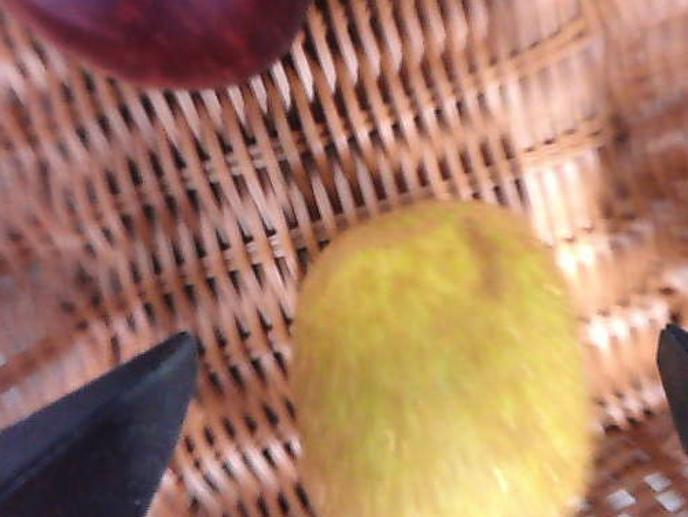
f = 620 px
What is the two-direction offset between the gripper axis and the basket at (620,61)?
right by 1.6 inches / up by 2.0 inches
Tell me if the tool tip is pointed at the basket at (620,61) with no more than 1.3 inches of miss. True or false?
false
